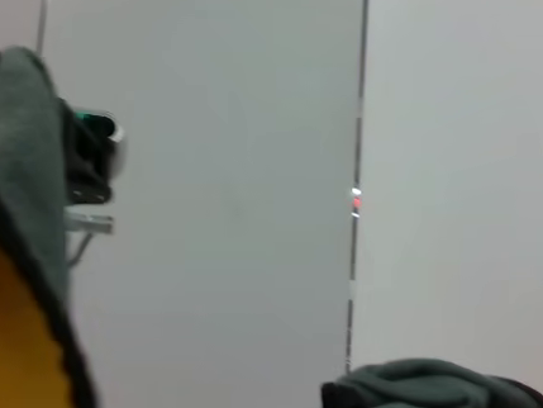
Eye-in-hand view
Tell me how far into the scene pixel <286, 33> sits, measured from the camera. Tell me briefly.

Pixel <286, 33> sits about 38.6 inches away.

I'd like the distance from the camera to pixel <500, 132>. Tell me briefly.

30.5 inches, roughly.

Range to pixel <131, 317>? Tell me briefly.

It's roughly 33.3 inches from the lens.

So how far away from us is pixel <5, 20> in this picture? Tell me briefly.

About 32.5 inches from the camera.

